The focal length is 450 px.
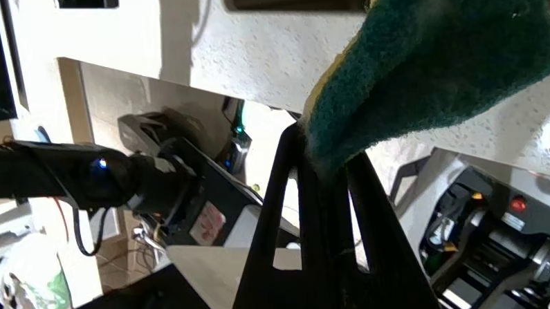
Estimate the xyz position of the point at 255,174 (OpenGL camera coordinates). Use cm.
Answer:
(-8.7, -8.7, -194.4)

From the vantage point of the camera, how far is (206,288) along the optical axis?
0.334m

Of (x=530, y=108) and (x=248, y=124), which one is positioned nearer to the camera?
(x=530, y=108)

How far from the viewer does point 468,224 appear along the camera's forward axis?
1.050 meters

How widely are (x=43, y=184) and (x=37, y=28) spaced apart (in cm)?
66.3

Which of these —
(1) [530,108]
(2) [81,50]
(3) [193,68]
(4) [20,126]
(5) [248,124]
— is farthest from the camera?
(5) [248,124]

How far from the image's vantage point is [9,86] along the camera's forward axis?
4.153 feet

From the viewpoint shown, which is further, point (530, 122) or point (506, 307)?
point (506, 307)

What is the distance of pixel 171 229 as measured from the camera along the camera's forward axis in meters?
0.693

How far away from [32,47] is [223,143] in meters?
1.046

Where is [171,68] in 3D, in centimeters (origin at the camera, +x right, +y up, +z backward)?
(-14.8, 12.1, -63.4)

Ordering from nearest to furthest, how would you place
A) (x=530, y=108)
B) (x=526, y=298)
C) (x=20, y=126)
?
(x=530, y=108), (x=526, y=298), (x=20, y=126)

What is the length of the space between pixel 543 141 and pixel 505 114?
3.0cm

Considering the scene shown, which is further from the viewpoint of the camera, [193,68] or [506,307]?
[506,307]

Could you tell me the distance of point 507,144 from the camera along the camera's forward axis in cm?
31.1

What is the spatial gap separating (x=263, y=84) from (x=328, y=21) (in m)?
0.114

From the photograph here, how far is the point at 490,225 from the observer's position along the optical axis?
3.324 ft

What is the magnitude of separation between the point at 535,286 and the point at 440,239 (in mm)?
228

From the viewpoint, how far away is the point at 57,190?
1.801ft

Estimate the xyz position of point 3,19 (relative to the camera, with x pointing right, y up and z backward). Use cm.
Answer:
(-70.8, 35.2, -115.6)

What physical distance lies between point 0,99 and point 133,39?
0.809m

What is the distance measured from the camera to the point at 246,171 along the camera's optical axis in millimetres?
1992

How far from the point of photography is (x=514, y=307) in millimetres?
1072
